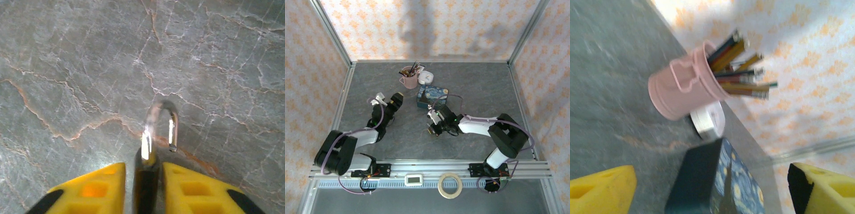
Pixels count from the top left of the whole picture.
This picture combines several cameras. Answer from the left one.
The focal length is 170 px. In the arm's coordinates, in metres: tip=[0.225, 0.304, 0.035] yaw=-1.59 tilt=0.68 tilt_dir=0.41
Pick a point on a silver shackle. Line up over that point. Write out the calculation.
Silver shackle: pixel (173, 129)
Where the gripper would land: (145, 171)
Offset right in the picture ≈ 0.013 m
Offset up in the picture ≈ 0.022 m
Picture right, in the arm's axes = (cos(yaw), sin(yaw)) = (cos(-1.59), sin(-1.59)) = (-0.019, -1.000)
Picture up, in the arm's axes = (-sin(yaw), cos(yaw)) = (1.000, -0.019)
Move = offset right × picture right + offset up × picture up = 0.013 × (-0.019, -1.000) + 0.022 × (1.000, -0.019) = (0.022, -0.013) m
Target = tip + move = (0.225, 0.304) + (0.022, -0.013) = (0.247, 0.291) m
Length of the move = √(0.022² + (-0.013)²) = 0.026 m
Lined up before moving (within 0.02 m)? 0.026 ≥ 0.02, so no
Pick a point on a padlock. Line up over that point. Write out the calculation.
Padlock: pixel (146, 182)
Where the gripper would land: (145, 171)
Offset right in the picture ≈ 0.003 m
Offset up in the picture ≈ -0.004 m
Picture right, in the arm's axes = (cos(yaw), sin(yaw)) = (cos(-1.59), sin(-1.59)) = (-0.019, -1.000)
Picture up, in the arm's axes = (-sin(yaw), cos(yaw)) = (1.000, -0.019)
Move = offset right × picture right + offset up × picture up = 0.003 × (-0.019, -1.000) + (-0.004) × (1.000, -0.019) = (-0.004, -0.003) m
Target = tip + move = (0.225, 0.304) + (-0.004, -0.003) = (0.221, 0.301) m
Length of the move = √((-0.004)² + (-0.003)²) = 0.005 m
Lined up before moving (within 0.02 m)? 0.005 < 0.02, so yes
